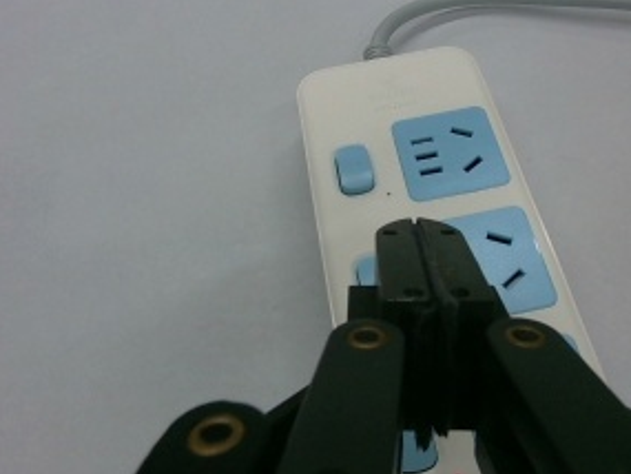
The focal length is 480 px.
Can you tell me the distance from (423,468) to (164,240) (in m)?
0.134

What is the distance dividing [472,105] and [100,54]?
18.6cm

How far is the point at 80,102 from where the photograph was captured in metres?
0.236

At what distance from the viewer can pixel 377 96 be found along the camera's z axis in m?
0.175

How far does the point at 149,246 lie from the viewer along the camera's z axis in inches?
7.71

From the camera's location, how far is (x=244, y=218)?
0.195 metres

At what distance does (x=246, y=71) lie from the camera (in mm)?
229

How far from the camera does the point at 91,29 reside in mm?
258

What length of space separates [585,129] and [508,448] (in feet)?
0.549

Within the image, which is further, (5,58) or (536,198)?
(5,58)

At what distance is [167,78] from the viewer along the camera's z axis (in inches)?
9.26

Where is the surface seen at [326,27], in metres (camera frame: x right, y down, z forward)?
(0.006, -0.103, 0.235)

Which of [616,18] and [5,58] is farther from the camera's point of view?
[5,58]

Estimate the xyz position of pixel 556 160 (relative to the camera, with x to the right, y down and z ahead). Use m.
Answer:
(0.098, -0.031, 0.184)

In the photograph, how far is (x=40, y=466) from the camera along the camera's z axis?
0.166 meters

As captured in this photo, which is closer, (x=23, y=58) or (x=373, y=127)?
(x=373, y=127)

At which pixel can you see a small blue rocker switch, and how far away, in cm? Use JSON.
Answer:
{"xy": [350, 171], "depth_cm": 15.9}
